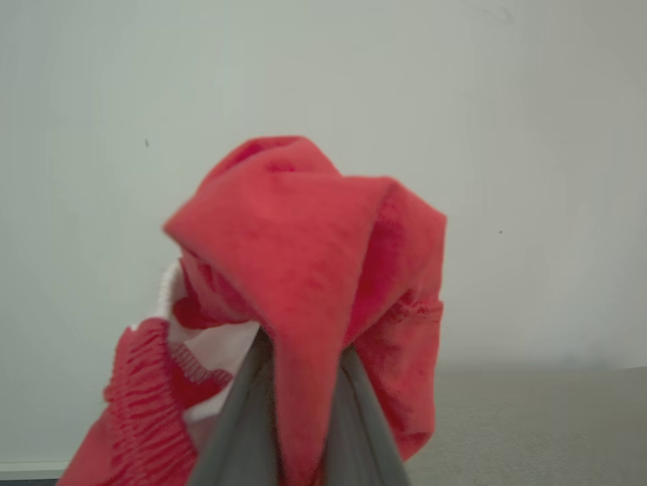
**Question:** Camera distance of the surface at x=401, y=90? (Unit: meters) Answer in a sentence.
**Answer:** In this image, the depth of the surface at x=401, y=90 is roughly 0.433 m.

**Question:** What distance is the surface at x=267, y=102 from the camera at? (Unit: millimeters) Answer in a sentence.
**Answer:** Along the camera's viewing axis, the surface at x=267, y=102 is 401 mm out.

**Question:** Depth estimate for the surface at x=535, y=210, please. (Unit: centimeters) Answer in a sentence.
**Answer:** The z-distance from the camera to the surface at x=535, y=210 is 53.6 cm.

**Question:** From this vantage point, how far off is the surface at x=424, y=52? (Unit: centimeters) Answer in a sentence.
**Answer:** Measured from the camera, the surface at x=424, y=52 is 42.6 cm away.

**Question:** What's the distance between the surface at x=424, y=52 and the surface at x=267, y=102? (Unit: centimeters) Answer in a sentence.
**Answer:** The surface at x=424, y=52 and the surface at x=267, y=102 sit about 20.4 cm from each other.

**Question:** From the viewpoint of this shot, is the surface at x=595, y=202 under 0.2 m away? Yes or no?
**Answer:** no

